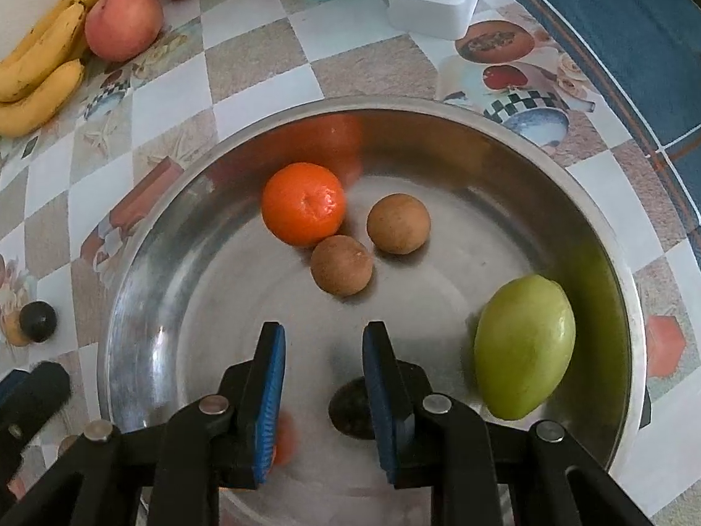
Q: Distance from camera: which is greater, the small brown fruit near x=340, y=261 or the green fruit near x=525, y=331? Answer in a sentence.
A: Checking the small brown fruit near x=340, y=261 against the green fruit near x=525, y=331, the farther from the camera turns out to be the small brown fruit.
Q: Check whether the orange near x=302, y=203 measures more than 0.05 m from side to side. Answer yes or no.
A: no
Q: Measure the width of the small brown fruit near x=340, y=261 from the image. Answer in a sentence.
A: The small brown fruit near x=340, y=261 has a width of 0.027 m.
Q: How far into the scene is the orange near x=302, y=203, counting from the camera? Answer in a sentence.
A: The distance from the camera to the orange near x=302, y=203 is 0.161 m.
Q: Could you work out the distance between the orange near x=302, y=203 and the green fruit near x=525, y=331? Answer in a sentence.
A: Going straight from the orange near x=302, y=203 to the green fruit near x=525, y=331 covers 0.102 m.
